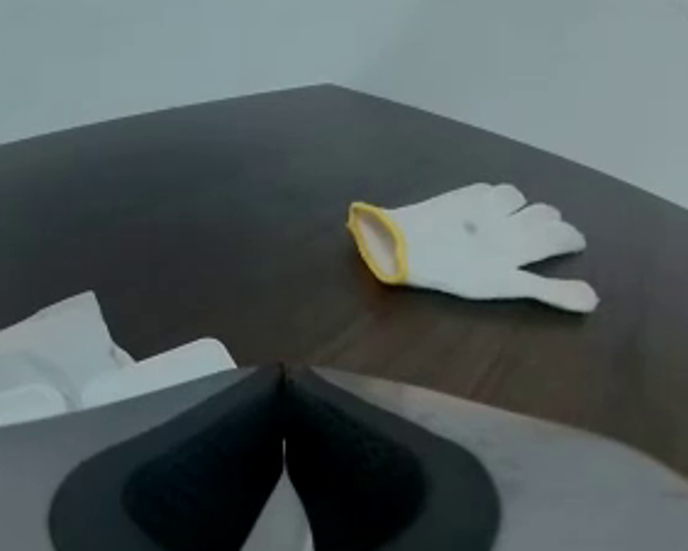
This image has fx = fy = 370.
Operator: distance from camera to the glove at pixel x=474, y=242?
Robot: 0.281 m
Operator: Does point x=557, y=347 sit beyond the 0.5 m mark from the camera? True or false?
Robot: false
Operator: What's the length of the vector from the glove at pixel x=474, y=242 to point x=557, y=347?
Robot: 0.097 m
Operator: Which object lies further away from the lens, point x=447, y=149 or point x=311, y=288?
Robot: point x=447, y=149
